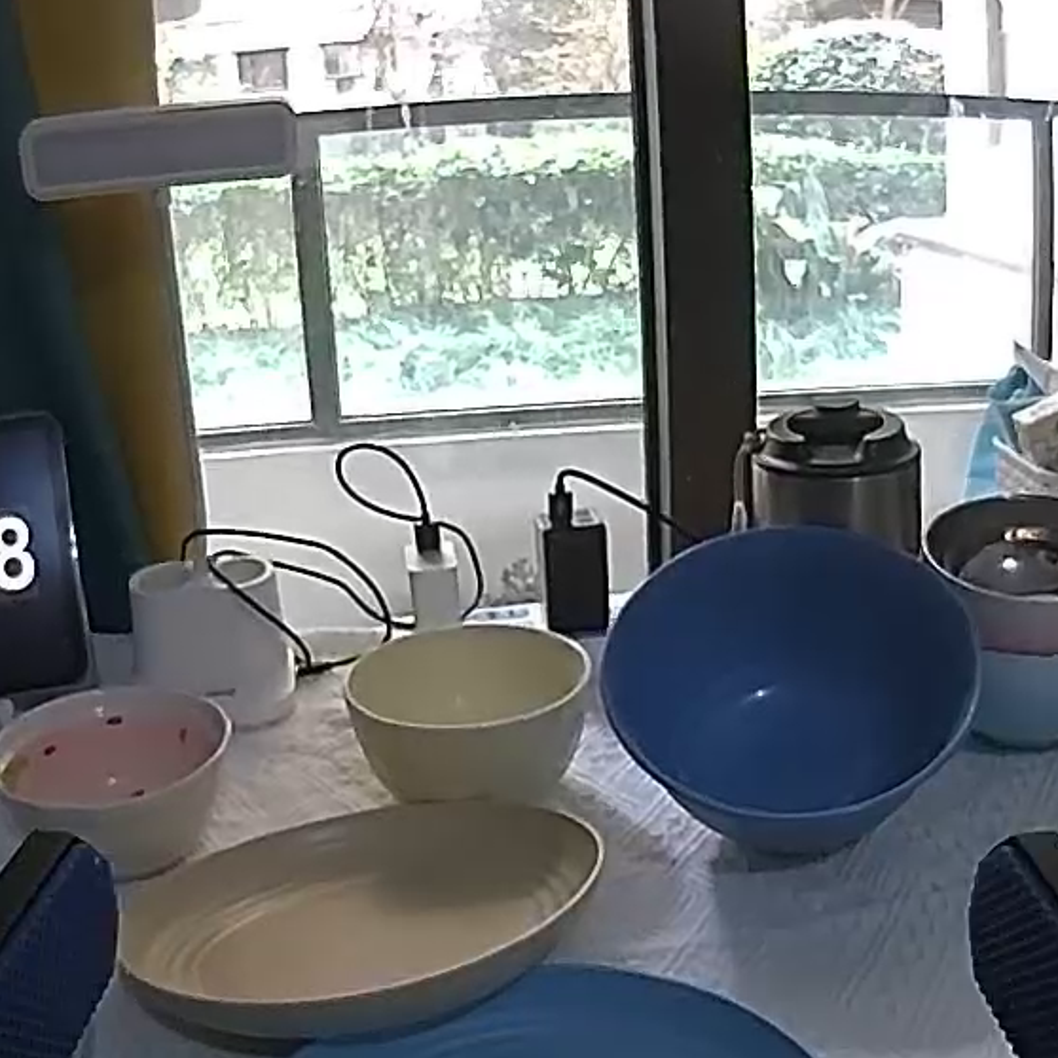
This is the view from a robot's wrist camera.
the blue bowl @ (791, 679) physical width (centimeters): 15.4
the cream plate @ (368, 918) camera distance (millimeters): 466
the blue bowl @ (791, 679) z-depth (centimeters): 54.5
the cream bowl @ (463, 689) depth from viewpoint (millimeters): 599
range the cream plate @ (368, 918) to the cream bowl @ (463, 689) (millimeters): 158
